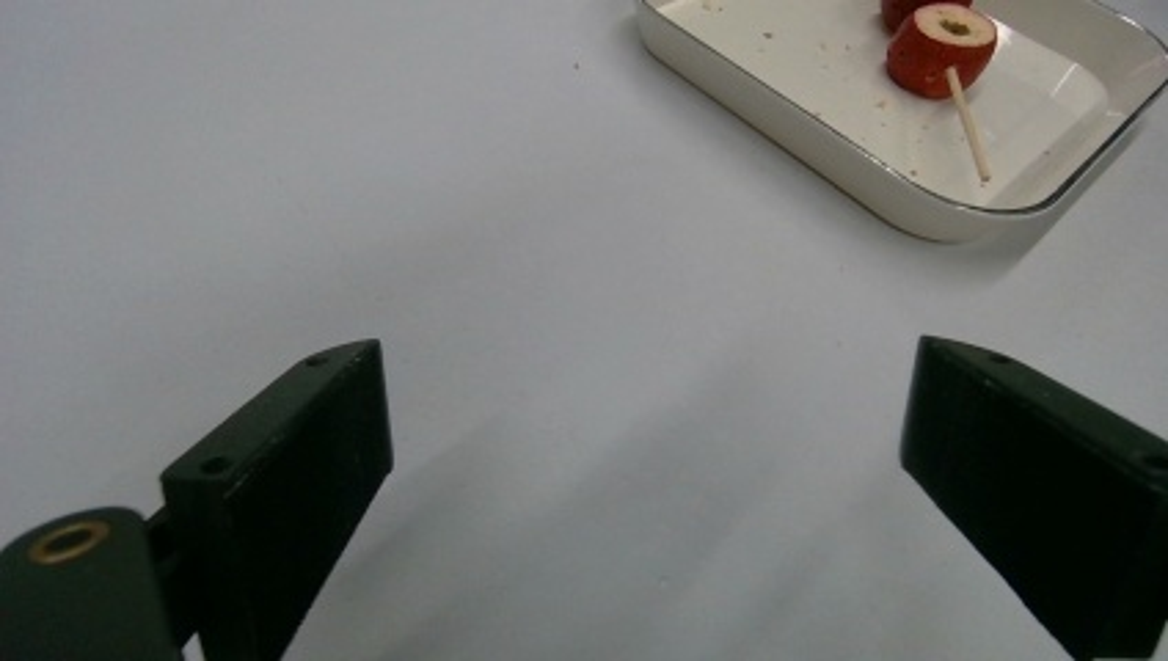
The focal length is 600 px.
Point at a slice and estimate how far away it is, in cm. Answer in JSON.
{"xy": [943, 45], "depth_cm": 18.9}
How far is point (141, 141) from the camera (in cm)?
16.2
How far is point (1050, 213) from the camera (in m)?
0.181
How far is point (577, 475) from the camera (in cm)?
12.2
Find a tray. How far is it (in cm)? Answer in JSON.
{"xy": [769, 111], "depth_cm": 17.5}
